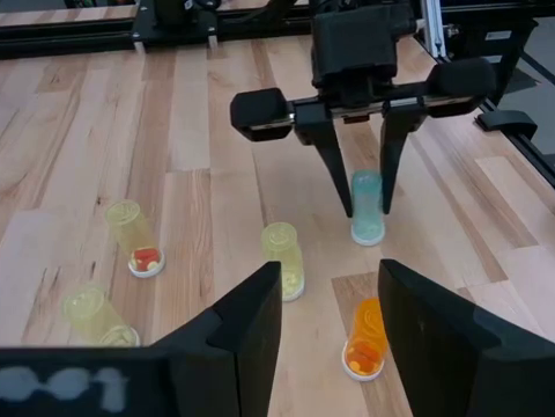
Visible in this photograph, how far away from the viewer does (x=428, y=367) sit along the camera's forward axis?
0.073 m

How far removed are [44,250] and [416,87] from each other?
0.317m

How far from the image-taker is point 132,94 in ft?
1.568

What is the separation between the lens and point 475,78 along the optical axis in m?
0.243

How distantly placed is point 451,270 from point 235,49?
44.0 centimetres

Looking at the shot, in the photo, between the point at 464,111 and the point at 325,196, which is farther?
the point at 325,196

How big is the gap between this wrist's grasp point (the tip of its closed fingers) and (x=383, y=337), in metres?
0.103

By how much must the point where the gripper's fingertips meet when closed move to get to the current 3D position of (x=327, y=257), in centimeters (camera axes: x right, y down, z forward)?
(2.4, 1.9, 18.7)

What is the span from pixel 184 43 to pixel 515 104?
1995 mm

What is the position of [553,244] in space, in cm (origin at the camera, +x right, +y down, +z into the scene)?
(22.7, 3.0, 29.3)

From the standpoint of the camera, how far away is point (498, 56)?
64.1cm

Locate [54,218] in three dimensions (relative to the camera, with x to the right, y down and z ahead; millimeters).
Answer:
(-194, 9, 338)

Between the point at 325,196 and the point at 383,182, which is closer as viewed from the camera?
the point at 383,182

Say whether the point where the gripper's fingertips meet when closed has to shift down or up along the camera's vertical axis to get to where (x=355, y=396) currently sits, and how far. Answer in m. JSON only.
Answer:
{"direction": "down", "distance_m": 0.094}

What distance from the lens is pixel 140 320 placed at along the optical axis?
0.267m

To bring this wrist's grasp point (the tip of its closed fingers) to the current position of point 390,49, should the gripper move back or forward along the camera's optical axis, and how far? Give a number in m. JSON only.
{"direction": "forward", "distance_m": 0.111}

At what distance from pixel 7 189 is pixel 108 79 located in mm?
210

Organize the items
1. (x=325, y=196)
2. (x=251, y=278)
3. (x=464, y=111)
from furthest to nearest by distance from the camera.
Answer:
1. (x=325, y=196)
2. (x=464, y=111)
3. (x=251, y=278)

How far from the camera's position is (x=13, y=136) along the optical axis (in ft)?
1.396

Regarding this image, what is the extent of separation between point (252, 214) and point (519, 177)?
0.259 meters

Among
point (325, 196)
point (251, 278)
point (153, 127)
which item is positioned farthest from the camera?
point (153, 127)

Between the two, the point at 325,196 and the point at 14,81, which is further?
the point at 14,81

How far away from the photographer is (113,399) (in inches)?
1.44

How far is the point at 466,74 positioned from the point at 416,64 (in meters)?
0.298

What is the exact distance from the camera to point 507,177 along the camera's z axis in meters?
0.349

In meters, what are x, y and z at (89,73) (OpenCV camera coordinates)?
(-0.253, -0.182, 0.519)

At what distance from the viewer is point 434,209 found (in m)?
0.326
